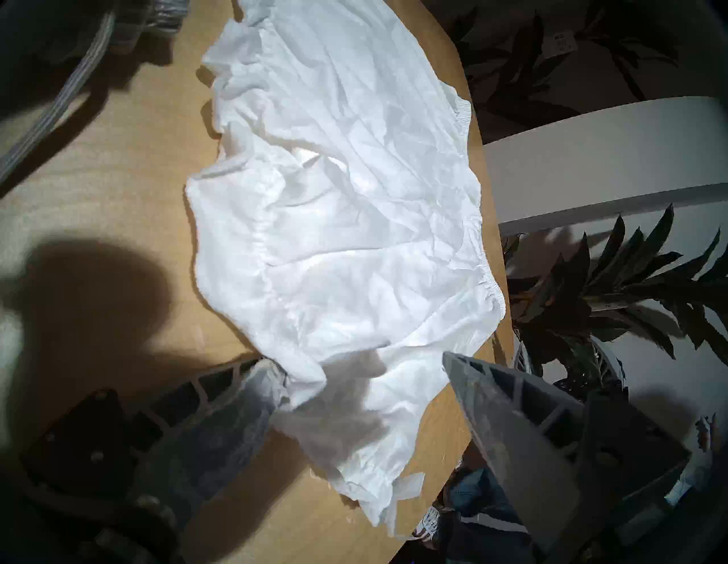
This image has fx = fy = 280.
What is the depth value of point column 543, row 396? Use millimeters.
68 mm

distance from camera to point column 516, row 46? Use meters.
0.732 m

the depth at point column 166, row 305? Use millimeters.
83 mm

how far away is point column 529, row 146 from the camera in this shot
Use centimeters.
60.2 cm

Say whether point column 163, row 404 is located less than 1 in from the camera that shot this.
No

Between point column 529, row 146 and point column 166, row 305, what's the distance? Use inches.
30.4 in

